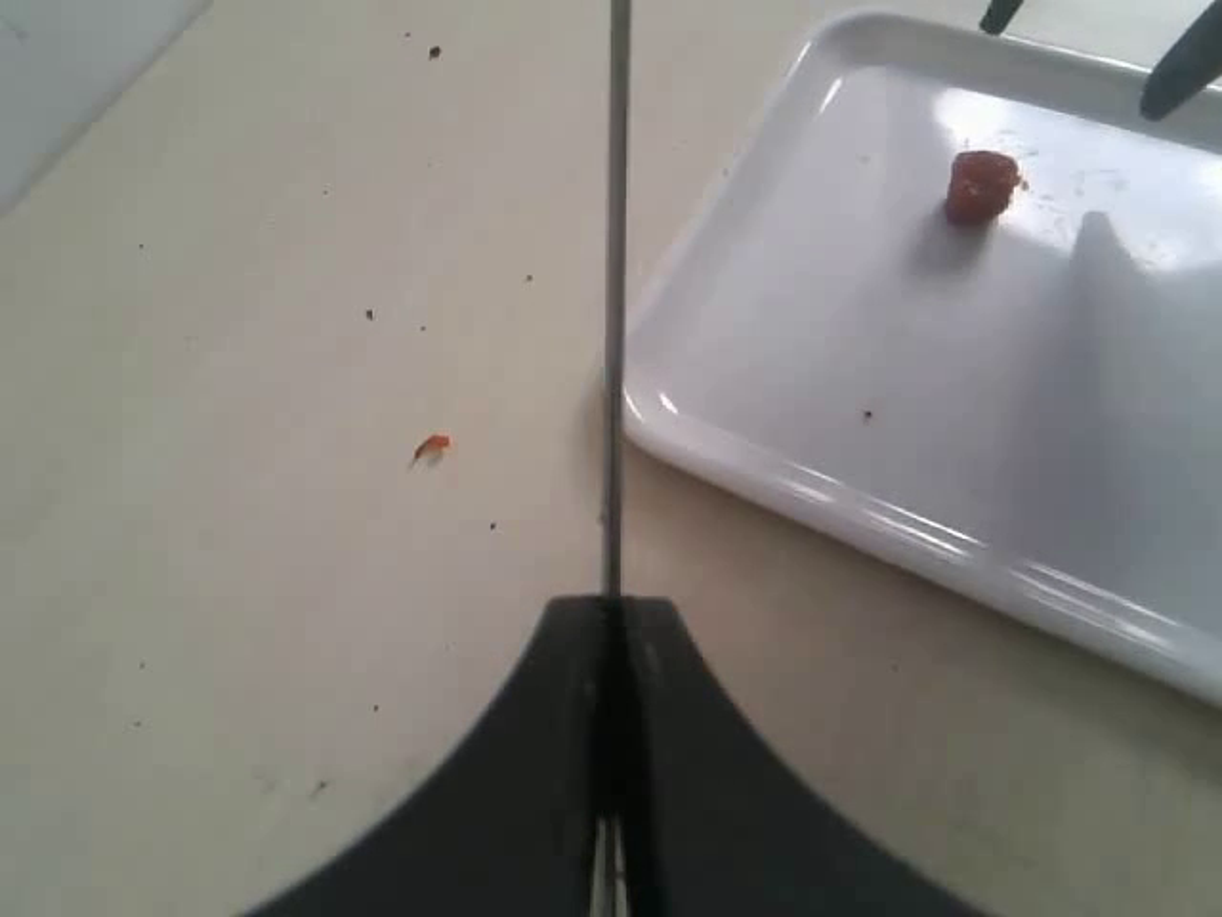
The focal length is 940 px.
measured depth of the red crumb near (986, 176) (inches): 11.3
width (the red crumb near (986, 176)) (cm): 1.8
